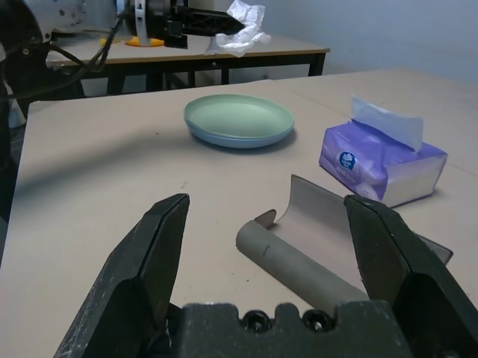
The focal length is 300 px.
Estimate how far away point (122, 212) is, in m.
0.32
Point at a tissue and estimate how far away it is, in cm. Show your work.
Position in the image: (377, 154)
Opposite edges: (326, 132), (439, 175)
Size in pixels = √((439 - 326)² + (175 - 132)²) = 121 px
Physical size ≈ 14.6 cm
Distance = focal length × physical size / size in pixels = 300 × 14.6 / 121 = 36.2 cm
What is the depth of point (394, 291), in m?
0.08
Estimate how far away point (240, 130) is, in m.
0.50
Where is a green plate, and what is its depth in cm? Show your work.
Position in the image: (229, 115)
Opposite edges: (184, 112), (294, 121)
Size in pixels = √((294 - 184)² + (121 - 112)²) = 110 px
Physical size ≈ 18.9 cm
Distance = focal length × physical size / size in pixels = 300 × 18.9 / 110 = 51.5 cm
